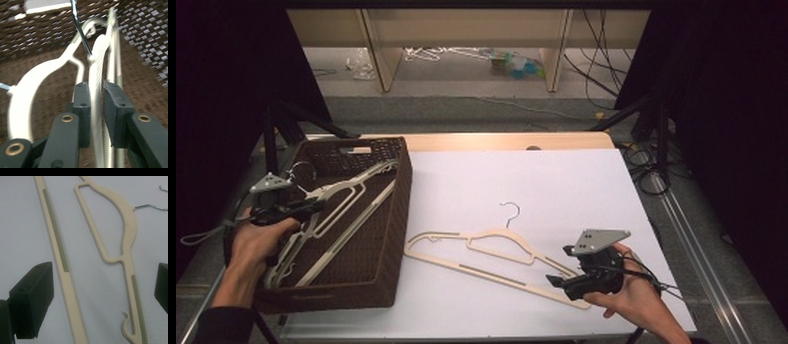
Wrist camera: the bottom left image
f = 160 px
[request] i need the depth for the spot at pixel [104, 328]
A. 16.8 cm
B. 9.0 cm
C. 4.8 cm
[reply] A.
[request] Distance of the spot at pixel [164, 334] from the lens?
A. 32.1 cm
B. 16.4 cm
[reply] B.
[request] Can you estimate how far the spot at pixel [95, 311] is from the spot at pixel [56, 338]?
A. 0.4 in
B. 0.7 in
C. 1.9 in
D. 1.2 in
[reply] C.
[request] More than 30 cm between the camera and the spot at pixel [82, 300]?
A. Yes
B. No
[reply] B.
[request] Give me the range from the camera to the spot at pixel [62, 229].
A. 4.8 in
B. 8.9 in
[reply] B.
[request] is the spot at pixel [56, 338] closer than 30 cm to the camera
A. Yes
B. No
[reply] A.
